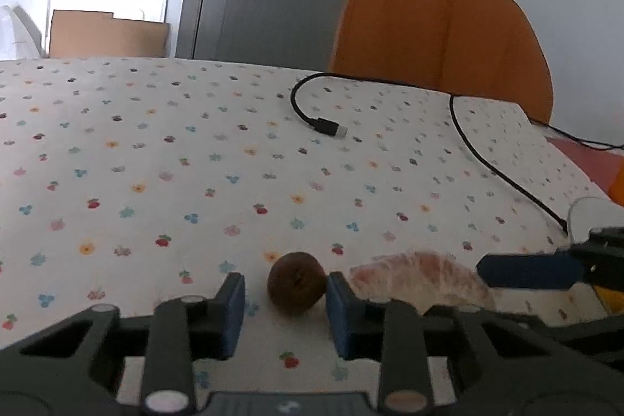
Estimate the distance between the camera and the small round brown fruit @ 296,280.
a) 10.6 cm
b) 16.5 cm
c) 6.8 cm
b
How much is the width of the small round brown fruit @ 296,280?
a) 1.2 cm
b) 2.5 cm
b
